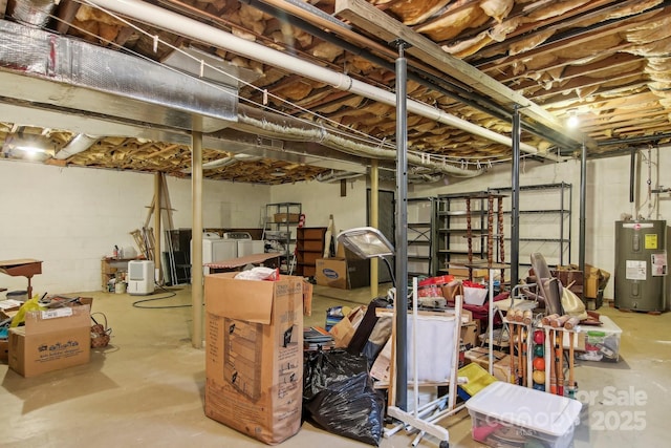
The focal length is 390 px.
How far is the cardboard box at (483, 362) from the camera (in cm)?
285.9
